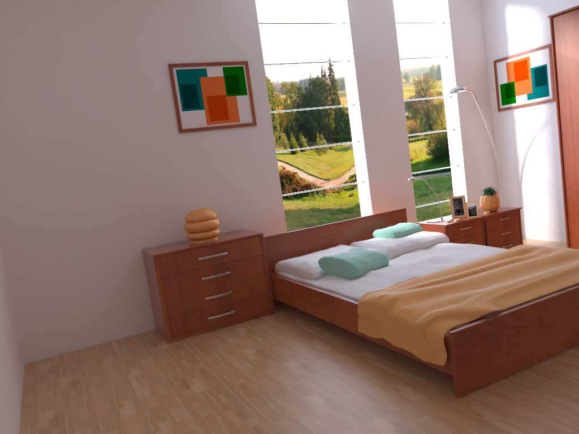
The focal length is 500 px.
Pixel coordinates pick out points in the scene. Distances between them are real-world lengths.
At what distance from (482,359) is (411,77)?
5.34 m

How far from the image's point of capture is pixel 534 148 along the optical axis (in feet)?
16.1

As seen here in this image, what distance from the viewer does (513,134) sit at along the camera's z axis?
5.09 meters

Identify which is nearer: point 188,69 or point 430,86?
point 188,69

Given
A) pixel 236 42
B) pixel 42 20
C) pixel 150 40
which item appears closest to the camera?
pixel 42 20

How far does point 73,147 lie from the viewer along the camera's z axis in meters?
3.49

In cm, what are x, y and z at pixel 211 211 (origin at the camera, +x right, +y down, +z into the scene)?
(-57, -4, 366)

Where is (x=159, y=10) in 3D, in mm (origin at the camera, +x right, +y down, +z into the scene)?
(-963, -1533, 3720)

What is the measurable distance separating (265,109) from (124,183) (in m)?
1.28

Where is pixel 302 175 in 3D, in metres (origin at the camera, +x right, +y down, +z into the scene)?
(0.17, -0.55, 6.62)

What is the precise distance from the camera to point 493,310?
2.27m

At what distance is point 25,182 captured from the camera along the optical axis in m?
3.37

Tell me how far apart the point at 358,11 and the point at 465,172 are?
1929mm

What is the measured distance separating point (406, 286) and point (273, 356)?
2.85 feet

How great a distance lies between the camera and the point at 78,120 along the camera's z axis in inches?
138

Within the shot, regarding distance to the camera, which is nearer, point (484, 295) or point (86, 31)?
point (484, 295)

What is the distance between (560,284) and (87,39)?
3.35 meters

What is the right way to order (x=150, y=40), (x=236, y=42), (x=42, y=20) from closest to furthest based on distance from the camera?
1. (x=42, y=20)
2. (x=150, y=40)
3. (x=236, y=42)

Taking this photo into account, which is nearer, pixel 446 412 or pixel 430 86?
pixel 446 412

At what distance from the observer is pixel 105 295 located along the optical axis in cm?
362

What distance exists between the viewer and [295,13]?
6462 mm

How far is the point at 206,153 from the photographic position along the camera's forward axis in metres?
3.92

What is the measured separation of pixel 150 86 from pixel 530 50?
352 centimetres
